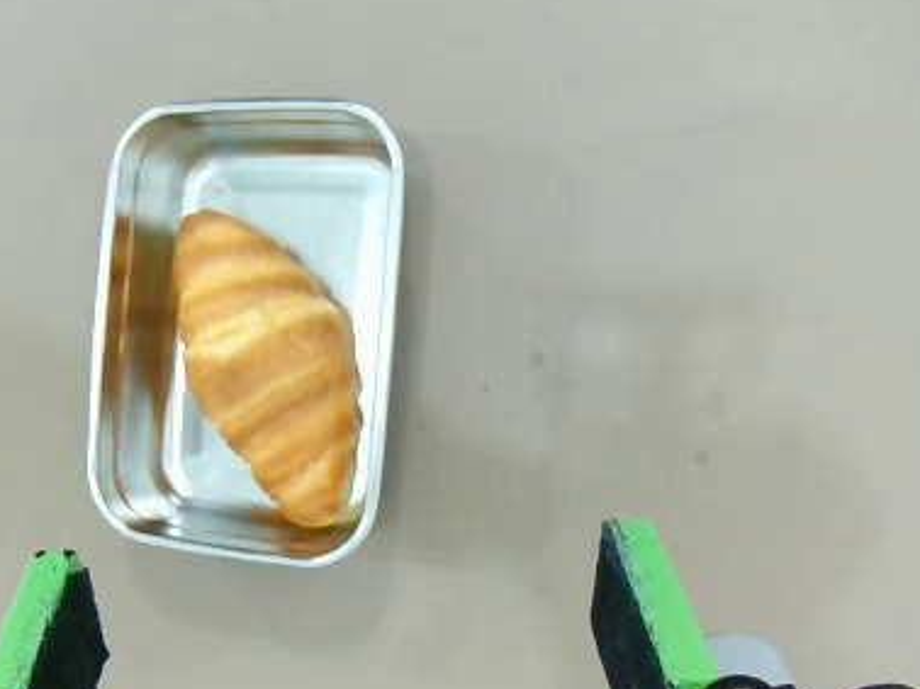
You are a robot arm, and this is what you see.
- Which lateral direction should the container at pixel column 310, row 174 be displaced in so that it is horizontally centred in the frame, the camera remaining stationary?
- Right.
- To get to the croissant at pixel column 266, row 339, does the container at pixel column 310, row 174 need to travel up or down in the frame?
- Down.
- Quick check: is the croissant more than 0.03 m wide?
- Yes.
